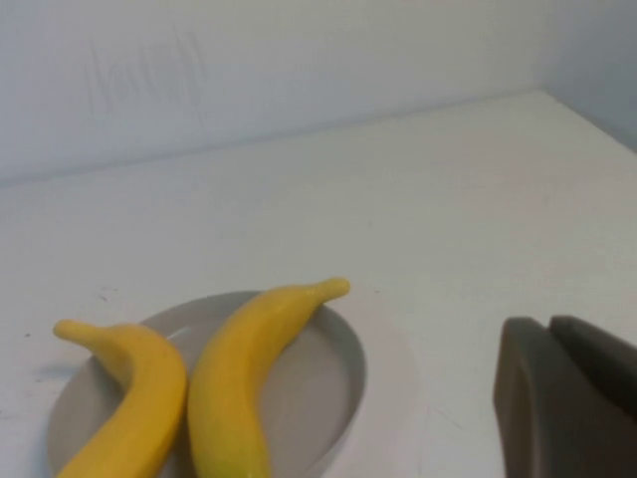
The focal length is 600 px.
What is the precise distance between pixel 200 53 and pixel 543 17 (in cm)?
40.1

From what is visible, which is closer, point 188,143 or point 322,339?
point 322,339

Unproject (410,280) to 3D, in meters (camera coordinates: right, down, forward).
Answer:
(0.070, 0.021, 0.451)

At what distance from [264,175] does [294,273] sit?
21.6 cm

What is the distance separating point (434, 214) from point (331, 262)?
0.109m

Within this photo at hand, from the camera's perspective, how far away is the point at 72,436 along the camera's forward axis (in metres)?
0.359

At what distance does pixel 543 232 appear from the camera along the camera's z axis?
1.577 feet

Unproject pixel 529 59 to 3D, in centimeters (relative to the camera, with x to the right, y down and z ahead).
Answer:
(25.9, -23.5, 74.2)

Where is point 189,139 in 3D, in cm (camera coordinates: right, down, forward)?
(-15.6, -13.7, 74.2)

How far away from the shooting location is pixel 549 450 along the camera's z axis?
0.071 metres

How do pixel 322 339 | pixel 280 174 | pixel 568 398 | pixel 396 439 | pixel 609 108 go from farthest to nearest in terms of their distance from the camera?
pixel 609 108
pixel 280 174
pixel 322 339
pixel 396 439
pixel 568 398

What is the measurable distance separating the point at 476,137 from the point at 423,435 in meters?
0.425

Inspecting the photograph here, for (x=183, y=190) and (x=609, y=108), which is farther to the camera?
(x=609, y=108)

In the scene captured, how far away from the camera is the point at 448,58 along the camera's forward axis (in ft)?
2.397

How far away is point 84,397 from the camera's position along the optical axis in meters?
0.384

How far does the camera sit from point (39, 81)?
675 millimetres

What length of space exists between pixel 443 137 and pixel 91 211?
398 mm

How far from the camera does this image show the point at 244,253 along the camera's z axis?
52.6 cm

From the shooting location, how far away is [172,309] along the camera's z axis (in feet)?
1.435

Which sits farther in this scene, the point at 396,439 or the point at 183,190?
the point at 183,190

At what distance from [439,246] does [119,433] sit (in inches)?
11.59

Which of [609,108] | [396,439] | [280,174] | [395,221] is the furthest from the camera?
[609,108]

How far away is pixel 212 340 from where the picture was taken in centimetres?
34.7
